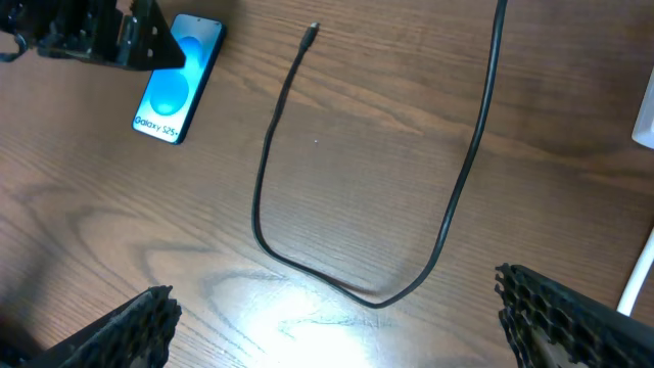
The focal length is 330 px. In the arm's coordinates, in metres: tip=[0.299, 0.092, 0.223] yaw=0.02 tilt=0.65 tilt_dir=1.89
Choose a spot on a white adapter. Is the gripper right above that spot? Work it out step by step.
White adapter: pixel (644, 129)
Where the gripper would land: (378, 264)
Offset right in the image: about 0.219 m
Offset up in the image: about 0.112 m
Image right, in the arm's axes = (cos(yaw), sin(yaw)) = (cos(0.02), sin(0.02)) = (1.000, 0.020)
Image up, in the arm's axes = (-sin(yaw), cos(yaw)) = (-0.020, 1.000)
Move = offset right * image right + offset up * image up = 0.219 * (1.000, 0.020) + 0.112 * (-0.020, 1.000) = (0.217, 0.116) m
Target = tip + move = (0.299, 0.092) + (0.217, 0.116) = (0.516, 0.208) m
Length of the move = sqrt(0.217^2 + 0.116^2) = 0.246 m
Lined up (within 0.02 m)? 0.246 >= 0.02, so no
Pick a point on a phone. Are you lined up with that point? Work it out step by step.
Phone: pixel (176, 85)
Where the gripper would land: (378, 264)
Offset right in the image: about -0.226 m
Offset up in the image: about 0.199 m
Image right, in the arm's axes = (cos(yaw), sin(yaw)) = (cos(0.02), sin(0.02)) = (1.000, 0.020)
Image up, in the arm's axes = (-sin(yaw), cos(yaw)) = (-0.020, 1.000)
Move = offset right * image right + offset up * image up = -0.226 * (1.000, 0.020) + 0.199 * (-0.020, 1.000) = (-0.230, 0.194) m
Target = tip + move = (0.299, 0.092) + (-0.230, 0.194) = (0.069, 0.286) m
Length of the move = sqrt((-0.230)^2 + 0.194^2) = 0.301 m
Lined up (within 0.02 m)? 0.301 >= 0.02, so no
